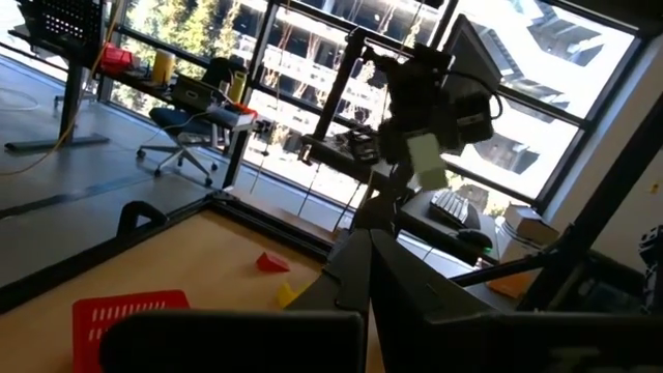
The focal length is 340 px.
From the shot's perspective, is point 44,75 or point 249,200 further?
point 44,75

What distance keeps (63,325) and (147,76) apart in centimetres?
223.3

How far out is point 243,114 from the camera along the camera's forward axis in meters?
2.13

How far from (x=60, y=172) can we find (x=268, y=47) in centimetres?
207.2

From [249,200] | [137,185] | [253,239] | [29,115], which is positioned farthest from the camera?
[29,115]

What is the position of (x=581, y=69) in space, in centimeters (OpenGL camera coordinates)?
(219.6, 106.5, -294.0)

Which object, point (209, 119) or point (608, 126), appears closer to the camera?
point (209, 119)

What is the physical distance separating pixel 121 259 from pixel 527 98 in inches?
136.28

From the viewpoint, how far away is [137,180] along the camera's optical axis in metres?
2.61

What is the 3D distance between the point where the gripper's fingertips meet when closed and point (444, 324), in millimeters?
61

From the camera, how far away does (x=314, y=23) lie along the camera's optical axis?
3.19 m

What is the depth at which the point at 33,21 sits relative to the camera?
2043mm

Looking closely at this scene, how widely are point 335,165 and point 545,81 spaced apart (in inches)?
109.73

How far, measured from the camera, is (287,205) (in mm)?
3029

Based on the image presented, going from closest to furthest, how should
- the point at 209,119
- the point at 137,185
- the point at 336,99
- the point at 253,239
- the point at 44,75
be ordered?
the point at 253,239 < the point at 336,99 < the point at 209,119 < the point at 137,185 < the point at 44,75

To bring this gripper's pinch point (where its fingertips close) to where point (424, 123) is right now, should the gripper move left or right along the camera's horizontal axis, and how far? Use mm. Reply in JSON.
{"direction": "right", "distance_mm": 117}

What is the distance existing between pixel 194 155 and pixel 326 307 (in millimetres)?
3433

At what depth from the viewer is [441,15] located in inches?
118.60

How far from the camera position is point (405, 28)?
3086mm

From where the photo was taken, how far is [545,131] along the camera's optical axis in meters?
3.14

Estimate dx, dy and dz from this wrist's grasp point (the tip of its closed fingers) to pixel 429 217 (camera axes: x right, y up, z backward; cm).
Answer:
(31.5, -7.5, -103.8)

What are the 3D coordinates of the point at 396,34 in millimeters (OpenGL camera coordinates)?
(575, 1448, -3112)

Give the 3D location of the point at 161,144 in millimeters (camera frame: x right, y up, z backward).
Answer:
(-1660, 432, -3183)

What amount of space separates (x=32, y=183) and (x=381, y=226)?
7.915 feet

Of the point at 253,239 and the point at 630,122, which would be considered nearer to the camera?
the point at 253,239

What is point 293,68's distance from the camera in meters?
3.32

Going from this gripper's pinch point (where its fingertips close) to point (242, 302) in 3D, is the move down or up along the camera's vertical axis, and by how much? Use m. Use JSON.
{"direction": "down", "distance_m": 0.163}
